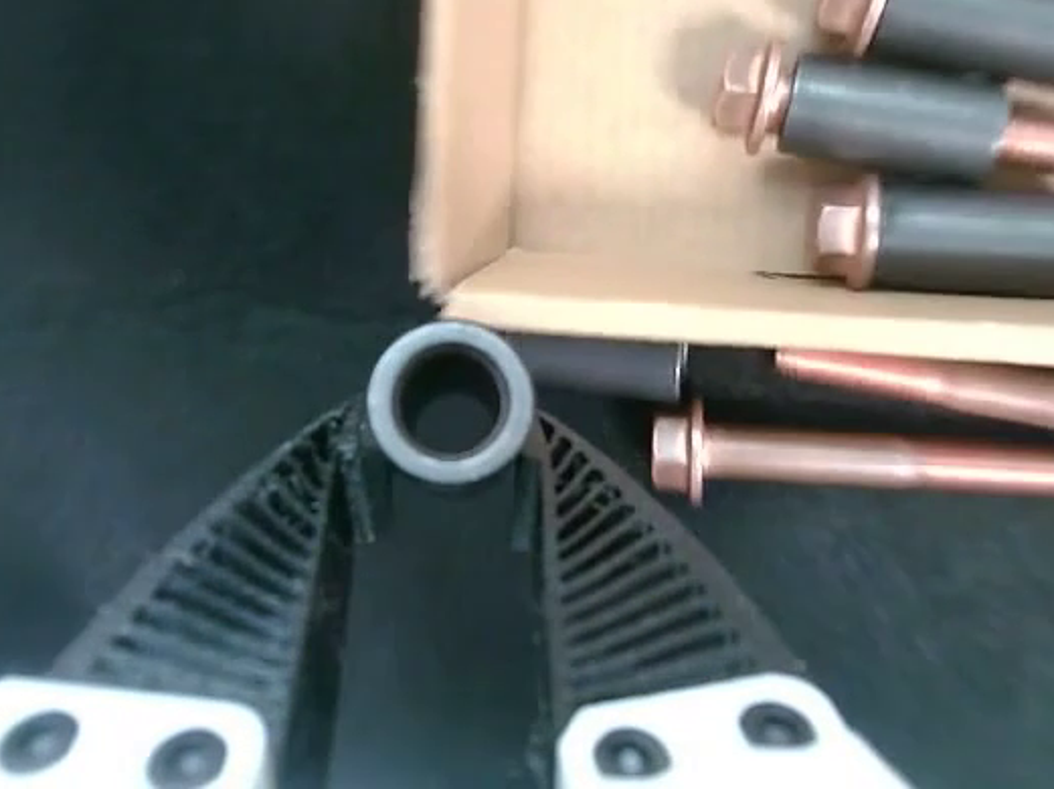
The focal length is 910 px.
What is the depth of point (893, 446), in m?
0.180
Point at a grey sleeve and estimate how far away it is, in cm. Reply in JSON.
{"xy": [454, 399], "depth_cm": 12.5}
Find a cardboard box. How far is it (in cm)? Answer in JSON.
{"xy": [470, 63], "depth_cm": 16.8}
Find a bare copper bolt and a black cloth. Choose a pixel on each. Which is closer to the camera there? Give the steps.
Bare copper bolt: pixel (881, 468), depth ≈ 18.0 cm
Black cloth: pixel (88, 122), depth ≈ 22.8 cm
Depths: 18.0 < 22.8
Closer to the camera: bare copper bolt
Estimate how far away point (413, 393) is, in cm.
12.0
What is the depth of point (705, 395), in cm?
19.7
